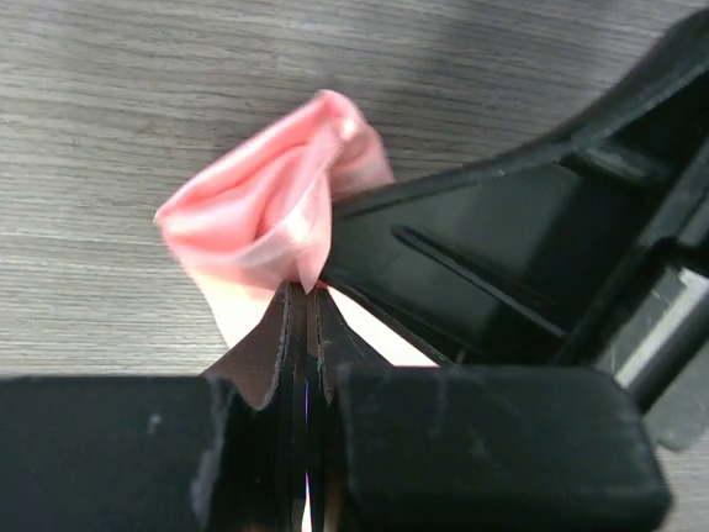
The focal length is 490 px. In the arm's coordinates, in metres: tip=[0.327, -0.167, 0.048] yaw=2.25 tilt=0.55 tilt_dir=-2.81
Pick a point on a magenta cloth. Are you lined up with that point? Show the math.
Magenta cloth: pixel (244, 226)
Where the gripper would land: (286, 253)
Gap right in the picture ~ -0.017 m
Gap up in the picture ~ 0.022 m
Picture right, in the arm's axes = (cos(yaw), sin(yaw)) = (cos(2.25), sin(2.25)) = (-0.628, 0.778)
Picture up, in the arm's axes = (-sin(yaw), cos(yaw)) = (-0.778, -0.628)
Move = gap right * picture right + gap up * picture up = -0.017 * (-0.628, 0.778) + 0.022 * (-0.778, -0.628) = (-0.006, -0.027) m
Target = tip + move = (0.327, -0.167) + (-0.006, -0.027) = (0.321, -0.194) m
Distance to move = sqrt((-0.006)**2 + (-0.027)**2) = 0.028 m
Lined up (within 0.02 m)? 0.028 >= 0.02, so no
